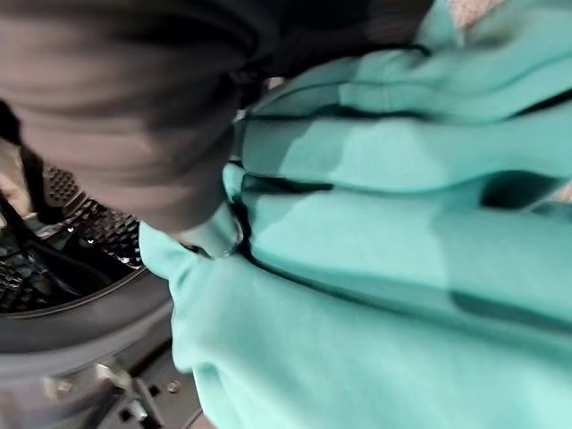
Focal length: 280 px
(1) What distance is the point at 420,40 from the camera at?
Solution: 74 millimeters
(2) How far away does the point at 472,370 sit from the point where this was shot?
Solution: 66 millimeters
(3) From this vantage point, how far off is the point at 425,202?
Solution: 77 millimeters
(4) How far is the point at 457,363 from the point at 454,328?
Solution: 8 millimeters
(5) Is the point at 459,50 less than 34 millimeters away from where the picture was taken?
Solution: no
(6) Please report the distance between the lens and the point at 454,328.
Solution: 72 millimeters
